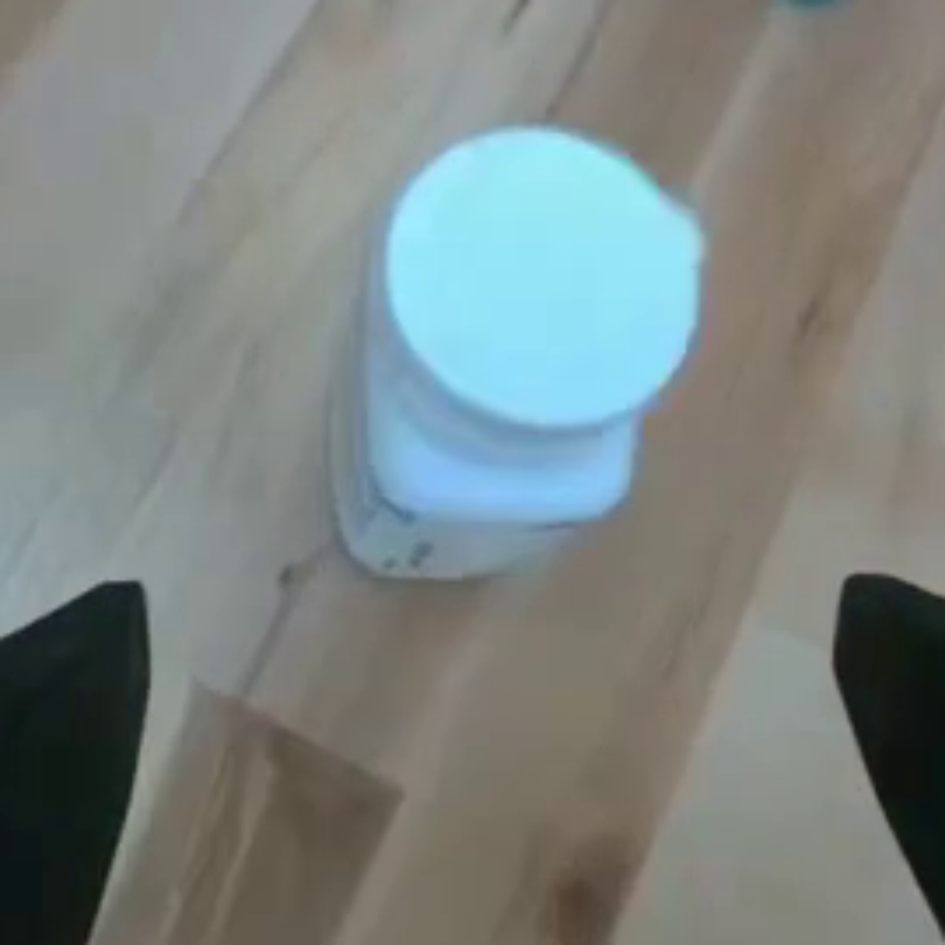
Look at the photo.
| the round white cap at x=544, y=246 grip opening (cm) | 3.8 |
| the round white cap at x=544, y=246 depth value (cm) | 13.6 |
